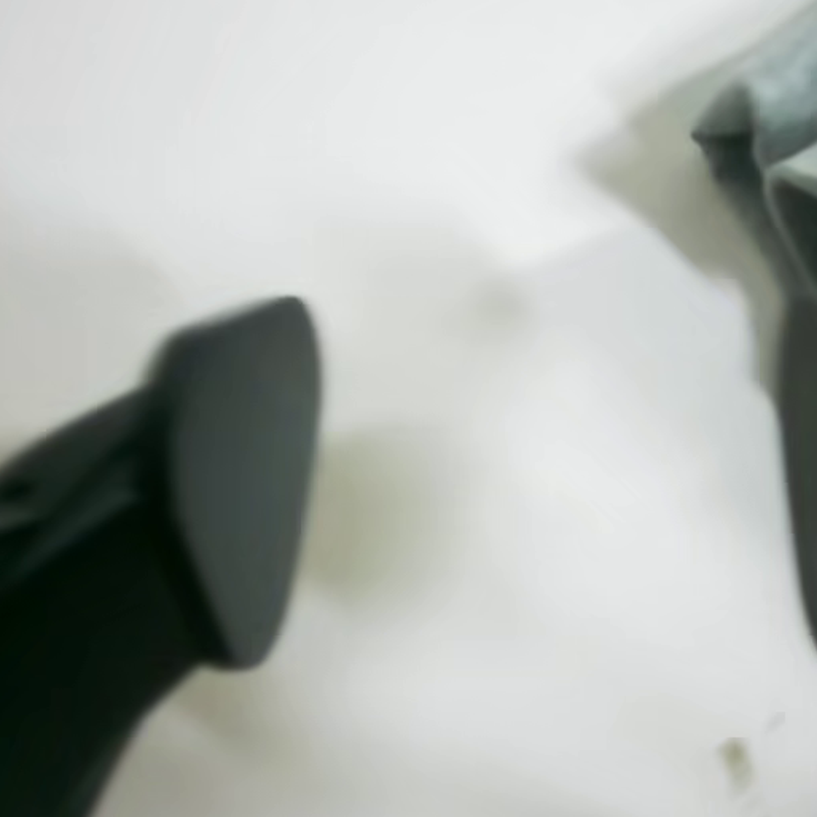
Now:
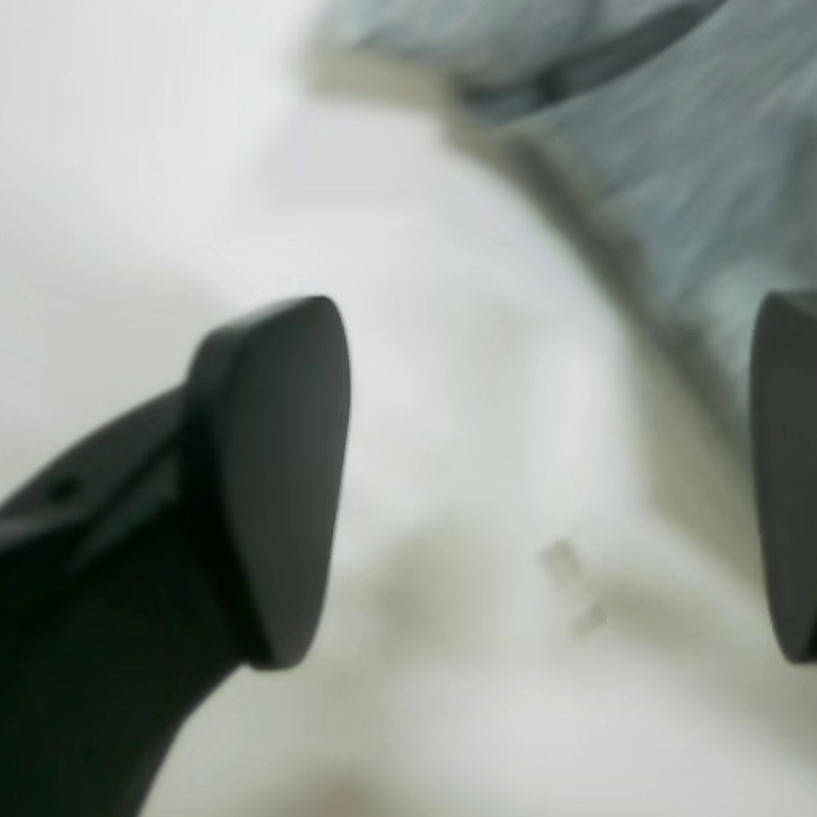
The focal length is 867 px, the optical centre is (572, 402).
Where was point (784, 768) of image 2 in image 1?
out of view
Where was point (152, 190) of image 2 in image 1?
[252, 206]
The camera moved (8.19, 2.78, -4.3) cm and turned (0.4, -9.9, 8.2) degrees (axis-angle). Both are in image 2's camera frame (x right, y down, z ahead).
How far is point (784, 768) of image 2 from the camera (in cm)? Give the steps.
In image 1: out of view, so can't triangulate
Estimated depth: about 20.1 cm
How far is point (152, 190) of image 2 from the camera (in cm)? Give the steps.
In image 1: (252, 206)
Lens distortion: small
Without the rotation = (252, 206) rotated by (-0.4, 9.9, -8.2) degrees = (391, 257)
Disparity in x = 391 - 152 = 239 px
Pixels from centre = 391 - 572 = -181 px
Depth = (focal length * move right - pixels from centre * move ahead) / disparity = (867 * 8.19 - (-181) * (-4.3)) / 239 = (7100.73 - 778.3) / 239 = 6322.43 / 239 = 26.5 cm
